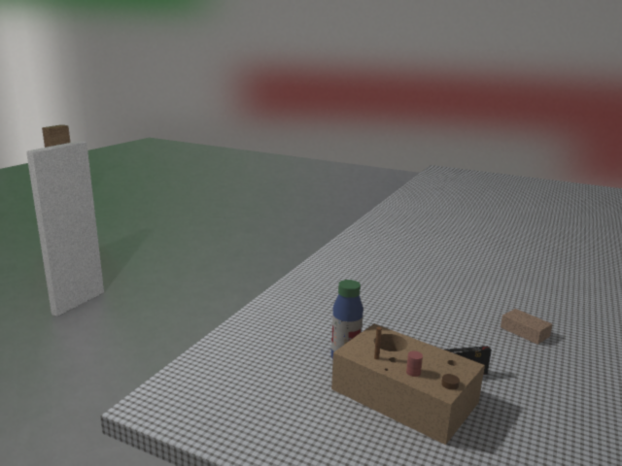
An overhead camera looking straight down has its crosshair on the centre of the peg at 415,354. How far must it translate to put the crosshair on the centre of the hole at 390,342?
Approx. 3 inches.
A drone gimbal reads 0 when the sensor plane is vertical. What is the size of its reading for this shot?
Approx. 20°.
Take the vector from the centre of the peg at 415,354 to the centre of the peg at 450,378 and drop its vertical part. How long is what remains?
Approx. 2 inches.
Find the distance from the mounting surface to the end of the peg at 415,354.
Approx. 1 inch.
